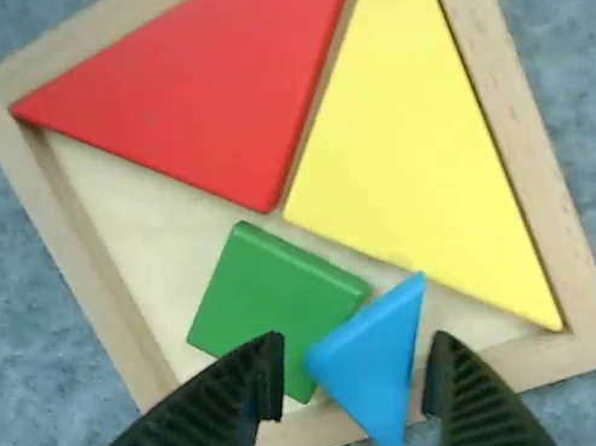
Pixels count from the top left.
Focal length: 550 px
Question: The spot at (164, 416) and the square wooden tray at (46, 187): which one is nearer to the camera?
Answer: The spot at (164, 416) sits closer.

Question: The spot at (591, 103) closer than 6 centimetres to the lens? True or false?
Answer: false

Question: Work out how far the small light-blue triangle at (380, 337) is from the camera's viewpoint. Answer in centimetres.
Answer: Close to 11.2 centimetres.

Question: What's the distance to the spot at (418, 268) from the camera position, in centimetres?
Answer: I'd say 12.2 centimetres.

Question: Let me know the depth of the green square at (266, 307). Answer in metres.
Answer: About 0.132 metres.

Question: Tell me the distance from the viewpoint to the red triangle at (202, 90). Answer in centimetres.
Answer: Maybe 12.4 centimetres.

